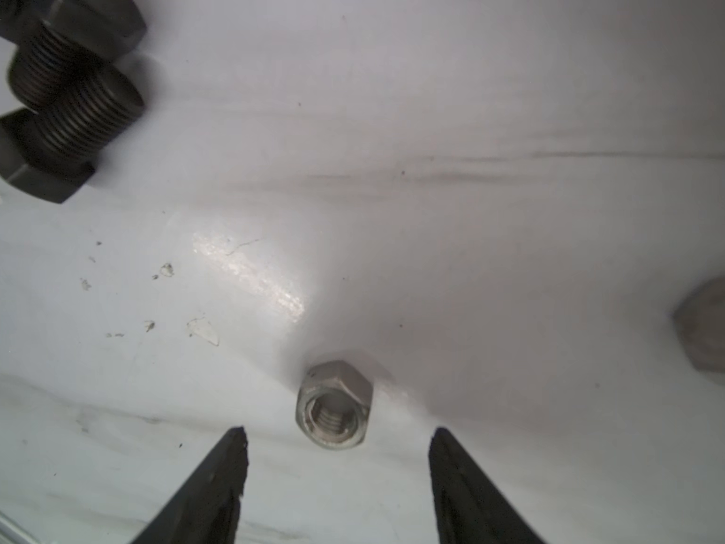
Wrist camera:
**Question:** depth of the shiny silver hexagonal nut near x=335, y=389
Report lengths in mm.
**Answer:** 98mm.

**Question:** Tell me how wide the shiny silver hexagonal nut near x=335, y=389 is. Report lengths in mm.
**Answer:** 24mm.

